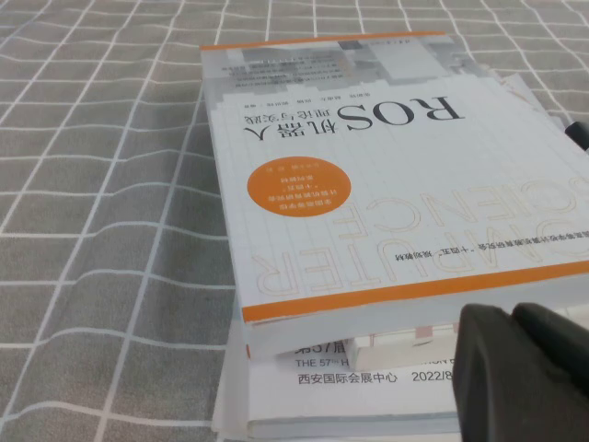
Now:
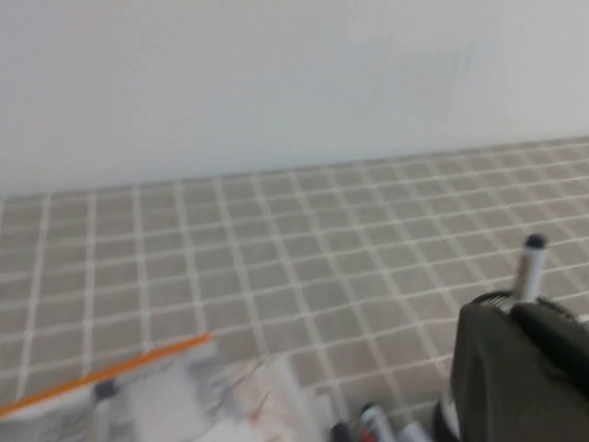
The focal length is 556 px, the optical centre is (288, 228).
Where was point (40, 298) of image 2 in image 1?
[277, 30]
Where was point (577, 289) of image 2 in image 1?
out of view
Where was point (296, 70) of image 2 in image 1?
out of view
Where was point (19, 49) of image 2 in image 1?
out of view
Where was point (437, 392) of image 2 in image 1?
out of view
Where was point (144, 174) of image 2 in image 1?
out of view
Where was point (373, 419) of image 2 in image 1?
out of view
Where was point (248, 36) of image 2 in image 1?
out of view
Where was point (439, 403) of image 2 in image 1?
out of view
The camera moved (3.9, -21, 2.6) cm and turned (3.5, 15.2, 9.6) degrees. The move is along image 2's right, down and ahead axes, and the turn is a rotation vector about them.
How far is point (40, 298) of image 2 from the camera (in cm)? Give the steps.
Same point in image 1: (277, 30)
Lens distortion: small
With the camera's turn undone = (277, 30) rotated by (-3.5, -15.2, -9.6) degrees = (96, 76)
Disparity in y = 76 - 298 = -222 px
Pixels from centre = 76 - 228 = -152 px
Depth = (focal length × move down - pixels from centre × move ahead) / disparity = (556 × (-21) - (-152) × 2.6) / (-222) = (-11676 - (-395.2)) / (-222) = -11280.8 / (-222) = 50.8 cm
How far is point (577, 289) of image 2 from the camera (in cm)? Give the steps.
Same point in image 1: out of view, so can't triangulate
Depth ≈ 54.7 cm
